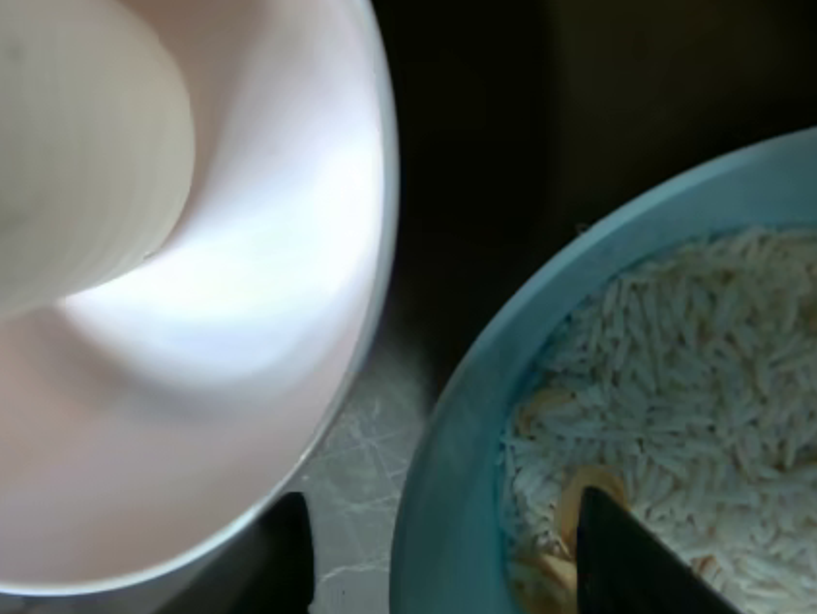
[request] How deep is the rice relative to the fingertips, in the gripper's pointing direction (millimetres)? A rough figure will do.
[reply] 22 mm.
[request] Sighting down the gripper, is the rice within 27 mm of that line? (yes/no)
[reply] No.
